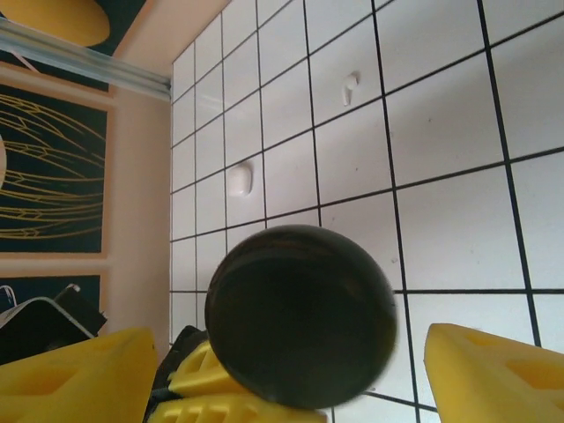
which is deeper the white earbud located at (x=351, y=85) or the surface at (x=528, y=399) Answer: My answer is the white earbud located at (x=351, y=85).
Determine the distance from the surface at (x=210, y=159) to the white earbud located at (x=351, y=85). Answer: The distance is about 30.9 cm.
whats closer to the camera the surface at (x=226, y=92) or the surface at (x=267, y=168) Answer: Should be the surface at (x=267, y=168).
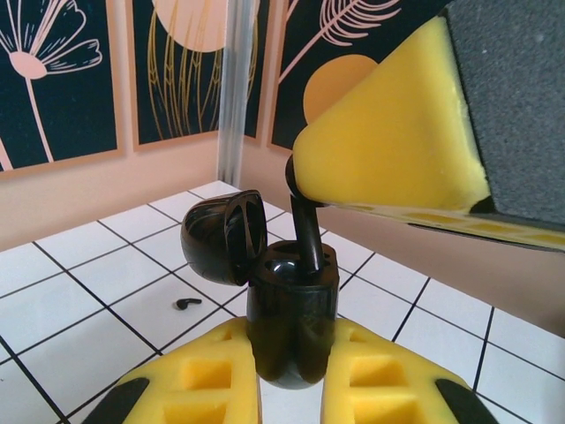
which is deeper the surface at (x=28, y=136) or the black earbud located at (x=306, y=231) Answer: My answer is the surface at (x=28, y=136).
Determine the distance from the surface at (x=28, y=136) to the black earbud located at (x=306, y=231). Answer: The distance is about 54.9 cm.
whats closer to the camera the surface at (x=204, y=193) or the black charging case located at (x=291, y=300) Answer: Should be the black charging case located at (x=291, y=300).
